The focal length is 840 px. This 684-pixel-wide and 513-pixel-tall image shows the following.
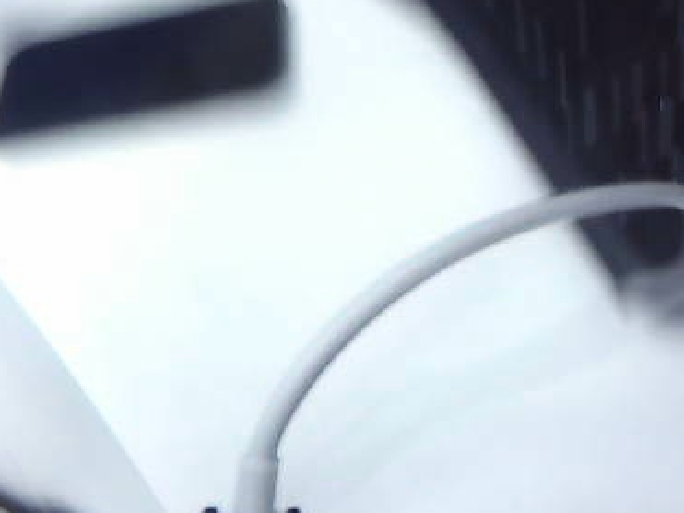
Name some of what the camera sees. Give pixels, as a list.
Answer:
- Type-C charging cable (458, 250)

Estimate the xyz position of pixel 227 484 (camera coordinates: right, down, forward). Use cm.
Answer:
(-4.3, 8.5, 32.1)

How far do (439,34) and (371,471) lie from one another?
0.203 metres

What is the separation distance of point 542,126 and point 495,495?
136mm

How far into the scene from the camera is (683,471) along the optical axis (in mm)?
282

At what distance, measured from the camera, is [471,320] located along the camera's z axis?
324 mm

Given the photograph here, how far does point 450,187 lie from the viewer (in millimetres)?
353

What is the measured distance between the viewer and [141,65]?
419 mm

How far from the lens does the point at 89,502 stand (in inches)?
14.91

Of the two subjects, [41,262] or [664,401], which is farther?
[41,262]

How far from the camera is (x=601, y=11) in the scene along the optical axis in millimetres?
332

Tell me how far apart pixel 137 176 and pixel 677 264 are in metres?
0.245

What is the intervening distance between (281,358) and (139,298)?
0.076 m

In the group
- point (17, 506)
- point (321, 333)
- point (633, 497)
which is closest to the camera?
point (633, 497)

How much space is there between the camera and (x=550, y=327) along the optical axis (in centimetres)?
31.5

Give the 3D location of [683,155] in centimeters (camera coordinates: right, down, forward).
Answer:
(11.8, -3.5, 29.1)

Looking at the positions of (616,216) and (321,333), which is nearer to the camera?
(616,216)

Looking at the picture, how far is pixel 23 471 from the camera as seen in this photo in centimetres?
39.1
